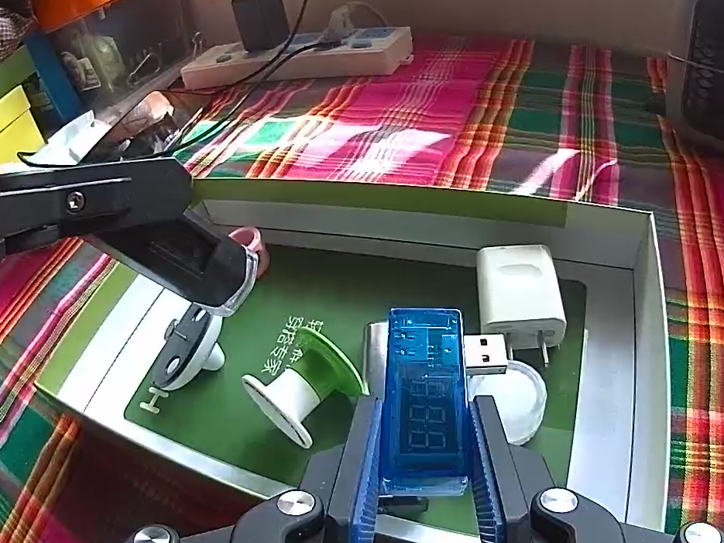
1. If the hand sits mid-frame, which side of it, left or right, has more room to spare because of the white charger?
left
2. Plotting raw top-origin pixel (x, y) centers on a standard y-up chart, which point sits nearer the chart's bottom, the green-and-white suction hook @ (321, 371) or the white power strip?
the white power strip
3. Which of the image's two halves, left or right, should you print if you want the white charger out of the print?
left
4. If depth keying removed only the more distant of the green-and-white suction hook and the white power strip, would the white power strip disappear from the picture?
yes
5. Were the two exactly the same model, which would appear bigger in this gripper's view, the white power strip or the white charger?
the white charger
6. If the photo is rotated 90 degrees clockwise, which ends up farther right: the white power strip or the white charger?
the white power strip
